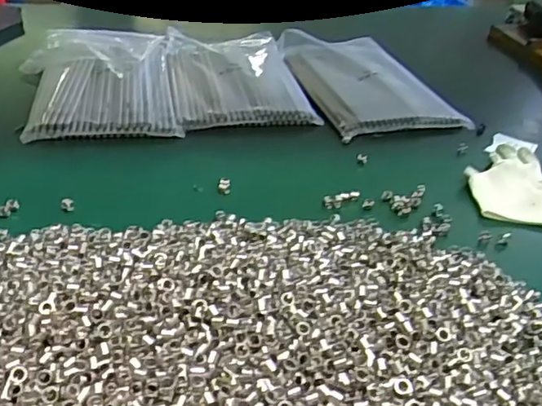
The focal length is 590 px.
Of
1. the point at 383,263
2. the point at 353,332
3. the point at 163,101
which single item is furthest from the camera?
the point at 163,101

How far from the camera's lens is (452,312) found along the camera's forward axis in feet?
1.48

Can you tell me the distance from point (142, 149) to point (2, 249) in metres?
0.23

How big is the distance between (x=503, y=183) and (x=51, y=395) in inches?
19.77

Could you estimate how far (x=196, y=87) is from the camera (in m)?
0.82

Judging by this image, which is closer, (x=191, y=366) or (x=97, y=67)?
(x=191, y=366)

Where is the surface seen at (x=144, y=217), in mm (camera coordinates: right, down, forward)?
(-126, 14, 583)

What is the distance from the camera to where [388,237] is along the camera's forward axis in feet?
1.79

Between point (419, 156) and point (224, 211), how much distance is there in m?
0.28

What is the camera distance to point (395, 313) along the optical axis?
1.460ft

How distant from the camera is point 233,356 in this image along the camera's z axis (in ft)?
1.32

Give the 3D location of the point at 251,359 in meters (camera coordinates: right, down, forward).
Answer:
(-0.014, 0.107, 0.399)

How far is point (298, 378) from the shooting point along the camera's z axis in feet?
1.30

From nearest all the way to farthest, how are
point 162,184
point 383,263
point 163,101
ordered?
point 383,263 < point 162,184 < point 163,101

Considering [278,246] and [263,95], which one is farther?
[263,95]

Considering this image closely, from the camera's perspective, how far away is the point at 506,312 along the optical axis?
0.48m

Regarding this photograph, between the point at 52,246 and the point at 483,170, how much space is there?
0.47m

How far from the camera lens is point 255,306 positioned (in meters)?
0.43

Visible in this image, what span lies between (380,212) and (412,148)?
0.543 ft

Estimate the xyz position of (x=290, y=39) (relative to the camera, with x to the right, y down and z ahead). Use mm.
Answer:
(34, -283, 1011)

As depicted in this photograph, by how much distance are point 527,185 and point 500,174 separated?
3.1 cm

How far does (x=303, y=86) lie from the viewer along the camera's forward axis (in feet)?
2.83

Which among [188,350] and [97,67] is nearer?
[188,350]
